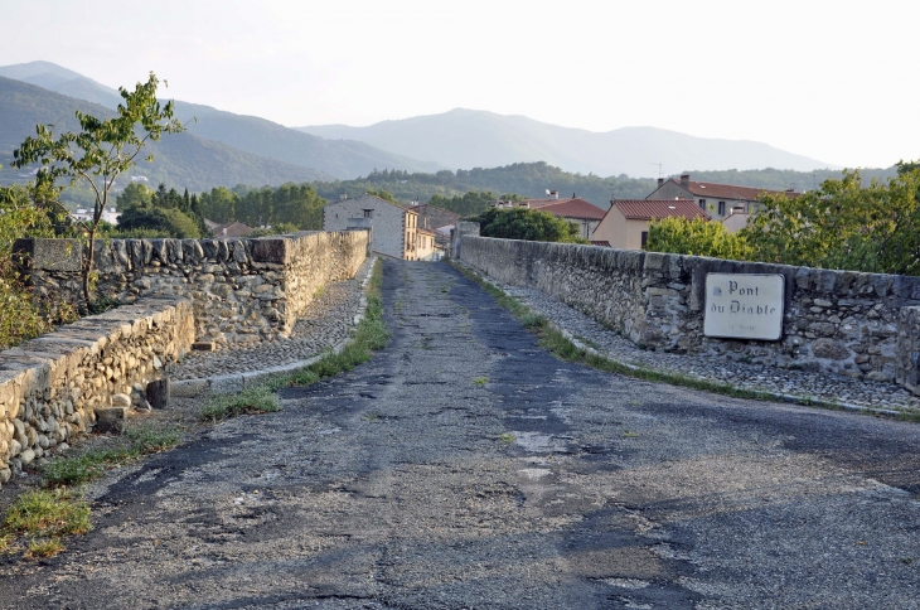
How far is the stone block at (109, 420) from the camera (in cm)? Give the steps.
Opposite edges: (95, 420), (126, 420)
Actual size ~ 25.0 cm
Apparent size = 126 - 95 = 31 px
Focal length ~ 820 px
Depth = focal length * actual size / apparent size = 820 * 25.0 / 31 = 661.3 cm
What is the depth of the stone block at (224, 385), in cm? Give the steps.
Opposite edges: (209, 385), (243, 383)
Actual size ~ 36.7 cm
Apparent size = sqrt((243 - 209)**2 + (385 - 383)**2) = 34 px
Depth = focal length * actual size / apparent size = 820 * 36.7 / 34 = 885.1 cm
